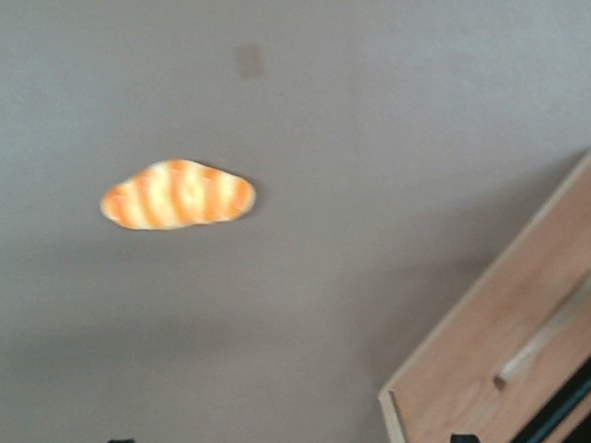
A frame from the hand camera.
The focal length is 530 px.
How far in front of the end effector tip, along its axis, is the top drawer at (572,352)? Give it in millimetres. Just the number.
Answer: 171
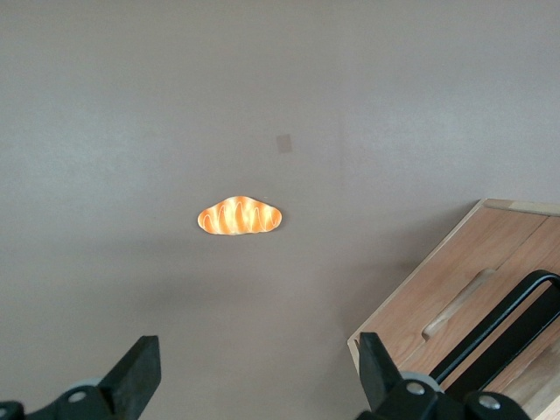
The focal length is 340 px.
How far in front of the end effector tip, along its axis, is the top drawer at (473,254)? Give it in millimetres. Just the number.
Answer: 287
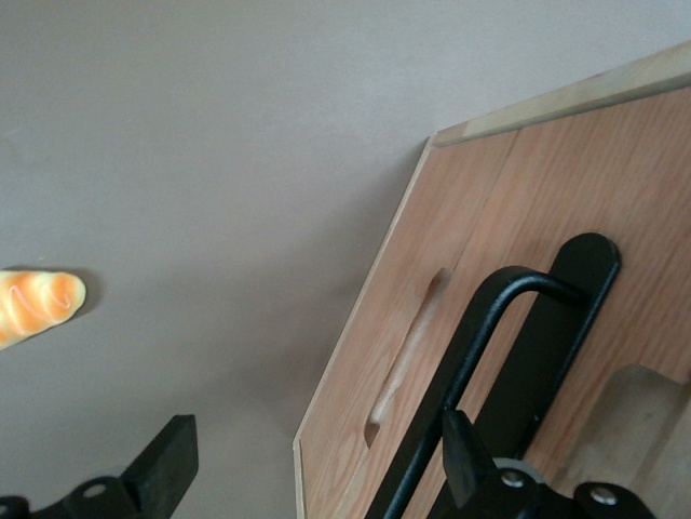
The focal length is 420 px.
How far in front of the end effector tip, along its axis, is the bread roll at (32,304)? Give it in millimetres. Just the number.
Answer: 165
